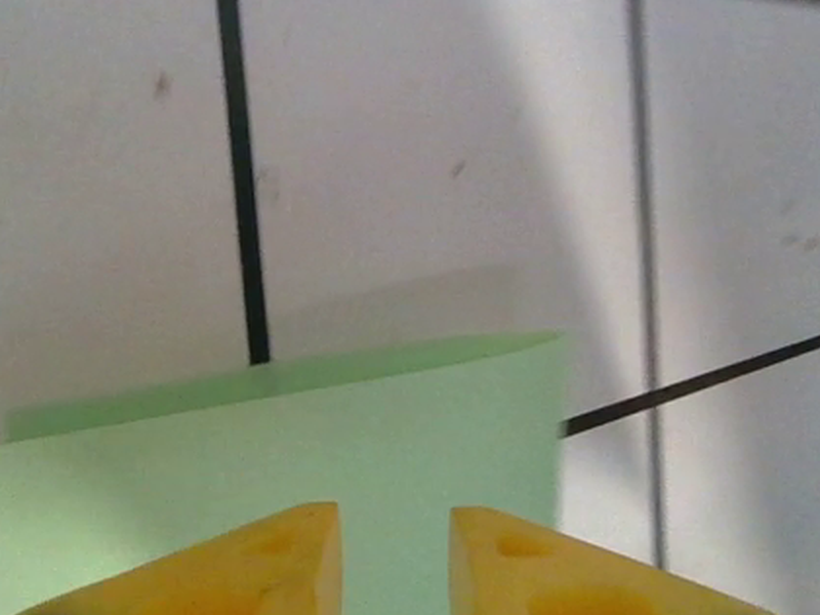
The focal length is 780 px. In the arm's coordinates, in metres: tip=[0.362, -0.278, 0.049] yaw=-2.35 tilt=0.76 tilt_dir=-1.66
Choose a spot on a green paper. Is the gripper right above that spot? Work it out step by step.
Green paper: pixel (405, 434)
Where the gripper would land: (263, 479)
Error right in the picture: about 0.025 m
Error up in the picture: about 0.004 m
Picture right, in the arm's axes = (cos(yaw), sin(yaw)) = (cos(-2.35), sin(-2.35)) = (-0.703, -0.711)
Picture up, in the arm's axes = (-sin(yaw), cos(yaw)) = (0.711, -0.703)
Move = error right * picture right + error up * picture up = 0.025 * (-0.703, -0.711) + 0.004 * (0.711, -0.703) = (-0.015, -0.021) m
Goal = tip + move = (0.362, -0.278) + (-0.015, -0.021) = (0.347, -0.299) m
Length of the move = sqrt((-0.015)^2 + (-0.021)^2) = 0.026 m
Lined up (within 0.02 m)? 0.026 >= 0.02, so no
